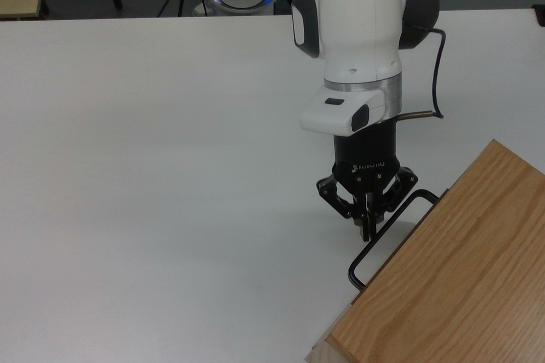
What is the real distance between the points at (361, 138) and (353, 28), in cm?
12.3
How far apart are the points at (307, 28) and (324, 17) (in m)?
0.050
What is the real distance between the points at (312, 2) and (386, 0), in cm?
9.3
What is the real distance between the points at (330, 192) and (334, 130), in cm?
12.3
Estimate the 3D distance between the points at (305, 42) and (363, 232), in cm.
25.8
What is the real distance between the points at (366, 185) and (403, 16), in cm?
20.8
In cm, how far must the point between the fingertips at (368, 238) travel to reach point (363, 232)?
1.9
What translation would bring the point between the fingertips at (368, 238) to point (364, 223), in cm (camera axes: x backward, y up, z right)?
2.4, 2.2, -0.9
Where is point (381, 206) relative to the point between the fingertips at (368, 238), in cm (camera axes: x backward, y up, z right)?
3.5, 4.5, 1.0
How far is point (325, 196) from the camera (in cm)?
57.2
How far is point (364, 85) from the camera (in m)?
0.480
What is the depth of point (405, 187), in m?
0.573
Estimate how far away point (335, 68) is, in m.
0.489
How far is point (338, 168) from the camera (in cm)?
55.8
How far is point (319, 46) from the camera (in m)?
0.523
